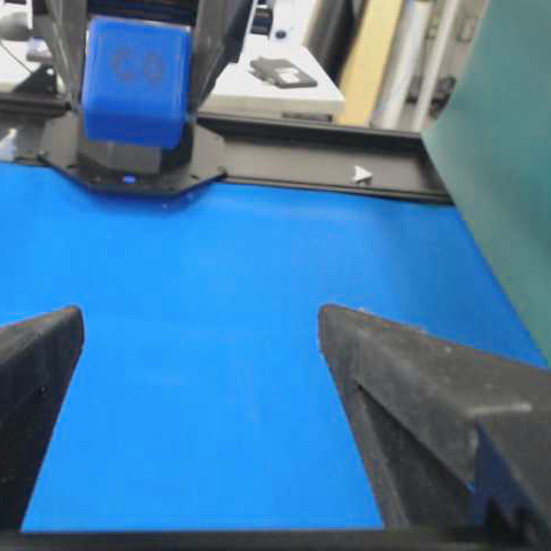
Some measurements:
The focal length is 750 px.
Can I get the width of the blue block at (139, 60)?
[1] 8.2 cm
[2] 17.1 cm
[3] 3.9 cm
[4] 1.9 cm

3

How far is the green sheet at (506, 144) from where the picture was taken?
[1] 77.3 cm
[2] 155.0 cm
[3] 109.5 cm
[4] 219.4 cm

1

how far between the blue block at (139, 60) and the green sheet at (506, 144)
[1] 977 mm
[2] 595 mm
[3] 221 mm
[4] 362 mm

2

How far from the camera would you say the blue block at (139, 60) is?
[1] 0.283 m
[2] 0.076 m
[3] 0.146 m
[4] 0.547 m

1

